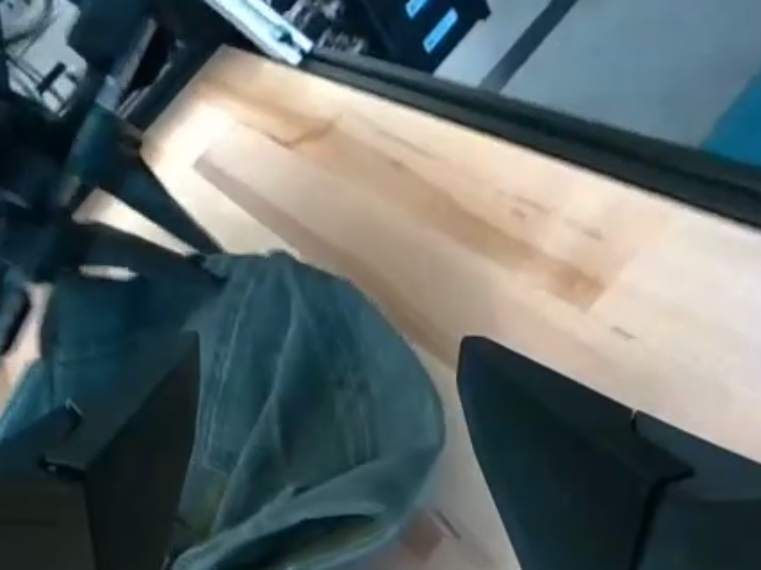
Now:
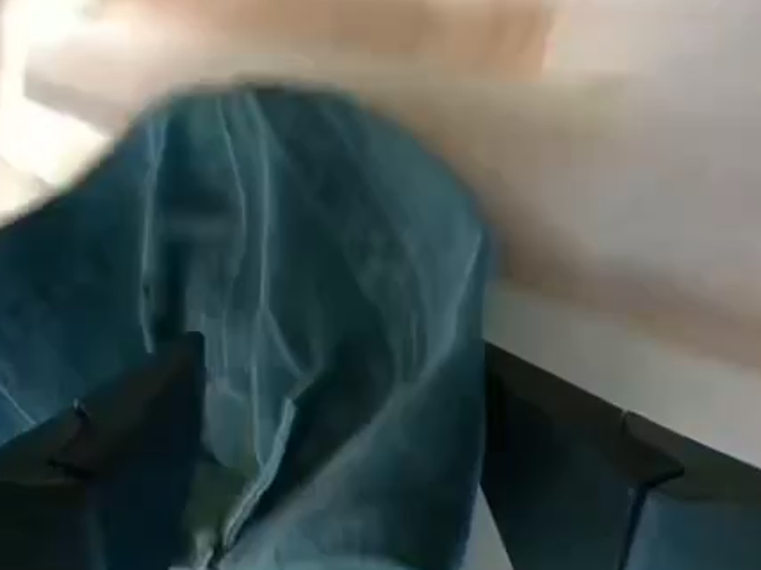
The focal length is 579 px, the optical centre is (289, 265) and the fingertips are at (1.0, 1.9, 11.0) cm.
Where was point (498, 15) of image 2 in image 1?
[572, 273]
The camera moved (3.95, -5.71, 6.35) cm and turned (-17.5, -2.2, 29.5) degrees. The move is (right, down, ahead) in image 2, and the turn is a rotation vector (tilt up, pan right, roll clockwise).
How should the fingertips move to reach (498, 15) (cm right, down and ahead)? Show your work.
Match in image 1: (572, 273)
Lens distortion: small
Without the rotation = (572, 273) rotated by (17.5, 2.2, -29.5) degrees = (540, -68)
Parallax in y = -68 - 15 = -83 px
Pixels from centre = -68 - 265 = -333 px
Depth = (focal length × move down - pixels from centre × move ahead) / parallax = (579 × (-5.71) - (-333) × 6.35) / (-83) = (-3306.09 - (-2114.55)) / (-83) = -1191.54 / (-83) = 14.4 cm
Right of the camera = (x - centre x) × depth / focal length = (498 - 289) × 14.4 / 579 = 5.2 cm
Down from the camera = (y - centre y) × depth / focal length = (15 - 265) × 14.4 / 579 = -6.2 cm
From the fingertips = (right, down, depth) - fingertips = (5.2, -6.2, 14.4) - (1.0, 1.9, 11.0) = (4.2, -8.1, 3.4) cm
Would closing now pinch that exact spot? no
